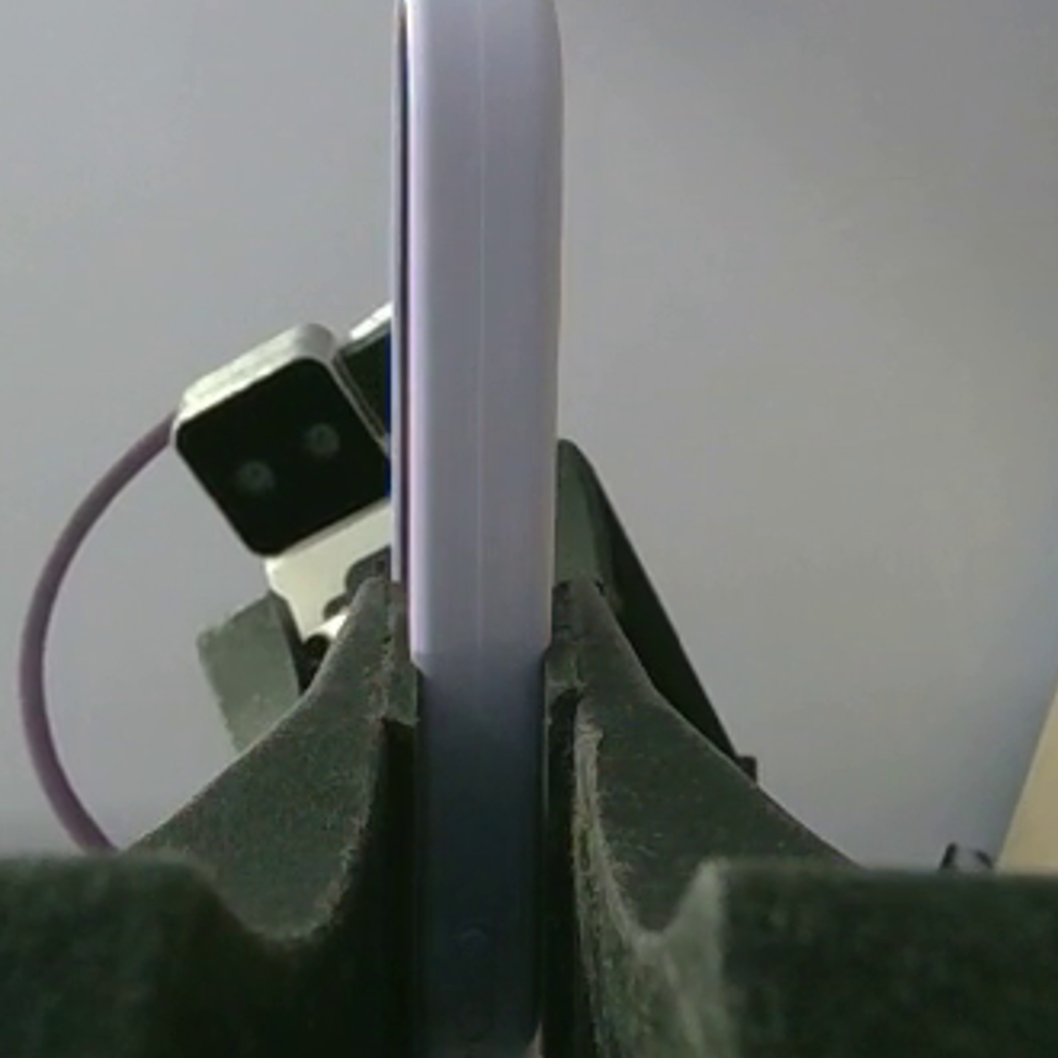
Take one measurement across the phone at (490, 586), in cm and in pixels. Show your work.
Actual size ≈ 1.1 cm
Endpoints: (402, 586), (549, 586)
Size in pixels = 549 − 402 = 147 px
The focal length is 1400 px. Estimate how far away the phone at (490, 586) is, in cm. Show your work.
Depth = focal length × actual size ÷ size in pixels = 1400 × 1.1 ÷ 147 = 10.5 cm
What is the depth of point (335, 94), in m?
0.76
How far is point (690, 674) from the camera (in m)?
0.27
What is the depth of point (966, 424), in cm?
75.9
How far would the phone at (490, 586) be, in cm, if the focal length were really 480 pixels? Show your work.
Depth = focal length × actual size ÷ size in pixels = 480 × 1.1 ÷ 147 = 3.6 cm
